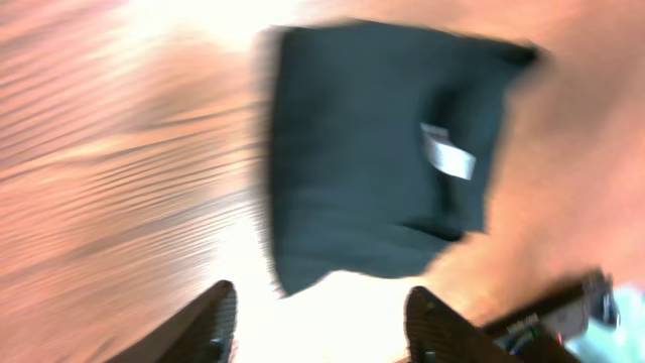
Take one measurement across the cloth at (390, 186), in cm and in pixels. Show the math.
Actual size ≈ 21.0 cm
Endpoints: (379, 276), (410, 27)
Apparent size = √((410 − 379)² + (276 − 27)²) = 251 px
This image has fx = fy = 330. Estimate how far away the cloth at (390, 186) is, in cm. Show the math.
Distance = focal length × actual size ÷ apparent size = 330 × 21.0 ÷ 251 = 27.6 cm
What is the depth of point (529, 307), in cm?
43.8
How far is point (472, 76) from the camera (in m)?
0.261
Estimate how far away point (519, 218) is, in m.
0.376
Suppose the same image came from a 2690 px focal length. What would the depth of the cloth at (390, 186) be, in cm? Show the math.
Distance = focal length × actual size ÷ apparent size = 2690 × 21.0 ÷ 251 = 225.1 cm
